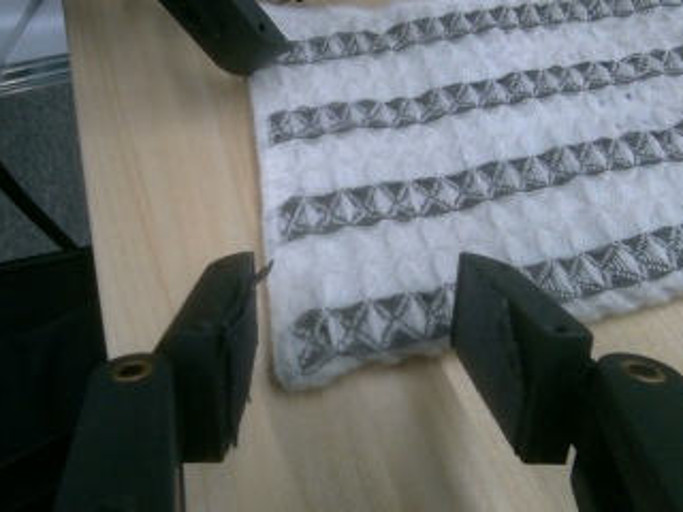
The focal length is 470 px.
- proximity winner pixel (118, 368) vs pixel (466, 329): Pixel (118, 368).
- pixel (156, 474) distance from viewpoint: 49 millimetres.
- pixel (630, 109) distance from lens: 168 millimetres.
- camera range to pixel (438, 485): 103 millimetres.
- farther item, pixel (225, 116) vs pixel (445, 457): Pixel (225, 116).
